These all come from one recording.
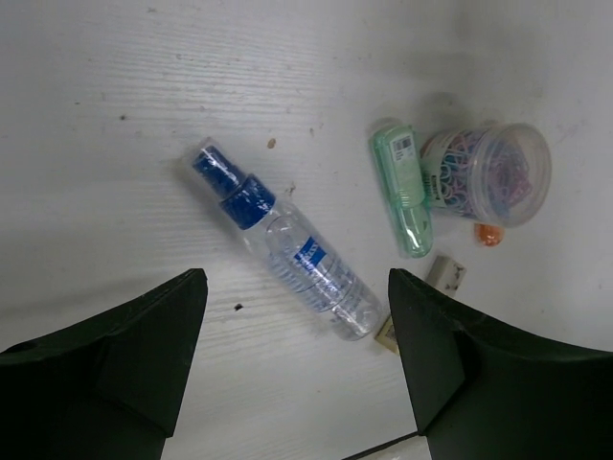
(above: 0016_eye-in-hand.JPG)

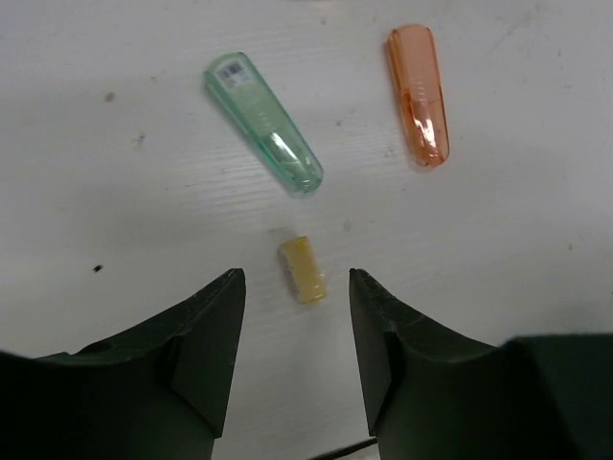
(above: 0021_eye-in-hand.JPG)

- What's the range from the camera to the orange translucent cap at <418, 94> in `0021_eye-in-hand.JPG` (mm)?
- 216 millimeters
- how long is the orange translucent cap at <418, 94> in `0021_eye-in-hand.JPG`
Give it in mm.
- 84 millimeters
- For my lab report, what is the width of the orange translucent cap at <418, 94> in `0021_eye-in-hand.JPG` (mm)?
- 27 millimeters
